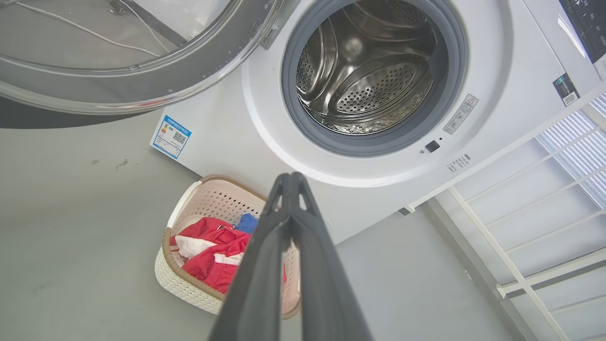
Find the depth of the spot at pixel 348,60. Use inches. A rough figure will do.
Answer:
About 31 inches from the camera.
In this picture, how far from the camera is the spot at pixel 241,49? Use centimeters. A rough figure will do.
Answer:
27 centimeters or so.
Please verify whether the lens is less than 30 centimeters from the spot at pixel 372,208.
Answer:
no
